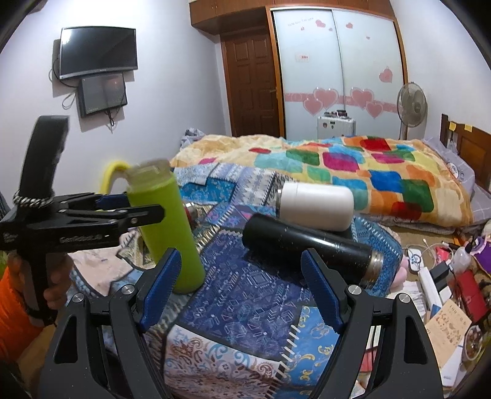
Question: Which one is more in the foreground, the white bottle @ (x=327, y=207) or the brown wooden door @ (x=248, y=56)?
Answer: The white bottle is nearer.

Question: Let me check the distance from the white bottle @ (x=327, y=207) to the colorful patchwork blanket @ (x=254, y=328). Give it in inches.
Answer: Roughly 9 inches.

